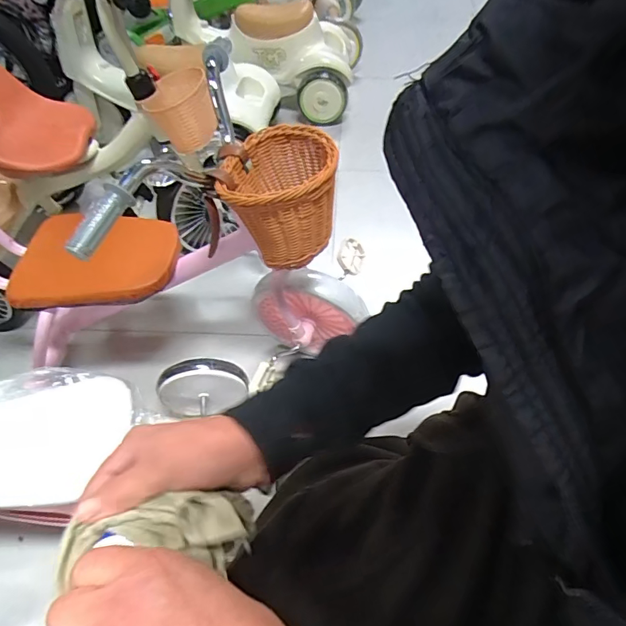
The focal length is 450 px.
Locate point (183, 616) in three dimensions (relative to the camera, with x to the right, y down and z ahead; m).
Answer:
(-0.062, 0.145, 0.215)

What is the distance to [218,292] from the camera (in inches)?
40.37

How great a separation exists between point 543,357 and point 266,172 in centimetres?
56.5

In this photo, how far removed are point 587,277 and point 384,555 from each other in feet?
0.91

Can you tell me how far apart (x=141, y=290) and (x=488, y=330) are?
626 mm

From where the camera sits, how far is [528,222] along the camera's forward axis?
13.5 centimetres

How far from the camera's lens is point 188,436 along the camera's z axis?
0.29m

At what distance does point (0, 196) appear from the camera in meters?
1.06

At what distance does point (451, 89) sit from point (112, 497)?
0.28 metres

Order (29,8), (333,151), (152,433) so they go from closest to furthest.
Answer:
1. (152,433)
2. (333,151)
3. (29,8)

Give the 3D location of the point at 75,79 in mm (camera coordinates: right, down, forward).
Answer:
(-626, -617, 1190)

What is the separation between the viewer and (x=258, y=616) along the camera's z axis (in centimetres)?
22.3

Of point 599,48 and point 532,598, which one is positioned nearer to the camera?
point 599,48

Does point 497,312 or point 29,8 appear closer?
point 497,312

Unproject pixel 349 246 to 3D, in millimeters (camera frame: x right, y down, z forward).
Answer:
(73, -130, 887)

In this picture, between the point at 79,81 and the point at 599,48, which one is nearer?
the point at 599,48

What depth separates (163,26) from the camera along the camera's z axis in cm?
146.3

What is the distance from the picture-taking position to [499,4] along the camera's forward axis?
14.1 centimetres

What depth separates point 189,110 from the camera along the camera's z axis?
78.7 centimetres

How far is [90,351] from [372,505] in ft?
2.50

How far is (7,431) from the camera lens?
0.49 m

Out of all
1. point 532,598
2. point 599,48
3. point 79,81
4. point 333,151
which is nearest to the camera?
point 599,48

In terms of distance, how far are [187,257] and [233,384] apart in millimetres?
224
